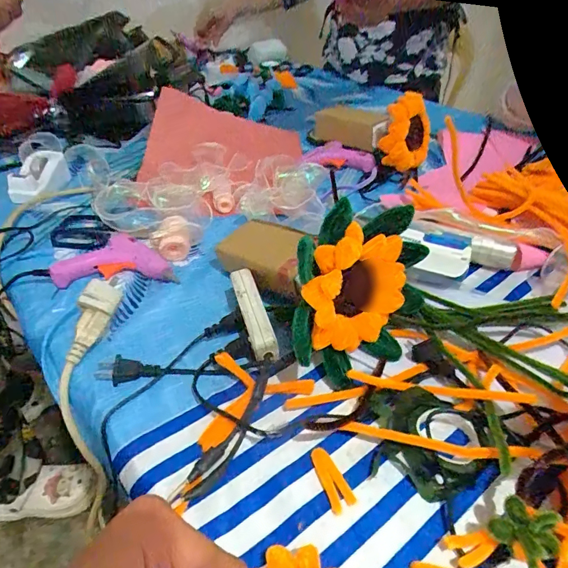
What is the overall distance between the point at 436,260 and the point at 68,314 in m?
0.387

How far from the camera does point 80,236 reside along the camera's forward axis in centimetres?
57.9

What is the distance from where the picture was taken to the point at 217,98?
95.6cm

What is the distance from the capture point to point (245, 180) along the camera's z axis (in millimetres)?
653

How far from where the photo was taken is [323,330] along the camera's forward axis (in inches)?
14.65

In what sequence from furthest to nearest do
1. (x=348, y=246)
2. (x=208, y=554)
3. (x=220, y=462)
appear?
(x=348, y=246), (x=220, y=462), (x=208, y=554)

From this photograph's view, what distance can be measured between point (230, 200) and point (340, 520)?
0.454m

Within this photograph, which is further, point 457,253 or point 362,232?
point 457,253

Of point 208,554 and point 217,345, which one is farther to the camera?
point 217,345

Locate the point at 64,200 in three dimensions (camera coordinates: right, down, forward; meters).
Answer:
(-0.327, -0.125, 0.637)

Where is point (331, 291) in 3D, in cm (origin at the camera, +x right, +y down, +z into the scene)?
(4.1, 0.6, 36.6)

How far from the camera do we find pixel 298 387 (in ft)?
1.256

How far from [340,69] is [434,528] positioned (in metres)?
1.084

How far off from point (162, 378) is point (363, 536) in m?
0.212

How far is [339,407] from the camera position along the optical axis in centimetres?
37.6

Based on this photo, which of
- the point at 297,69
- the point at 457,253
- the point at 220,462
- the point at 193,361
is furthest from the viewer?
the point at 297,69

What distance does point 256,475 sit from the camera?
1.088 ft

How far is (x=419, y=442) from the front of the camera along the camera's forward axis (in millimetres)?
329

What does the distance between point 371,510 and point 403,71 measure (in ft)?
3.465

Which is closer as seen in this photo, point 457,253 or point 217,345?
point 217,345

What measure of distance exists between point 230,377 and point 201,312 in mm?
92

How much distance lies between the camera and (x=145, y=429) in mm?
353

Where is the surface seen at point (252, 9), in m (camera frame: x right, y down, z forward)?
(-0.101, -0.894, 1.388)
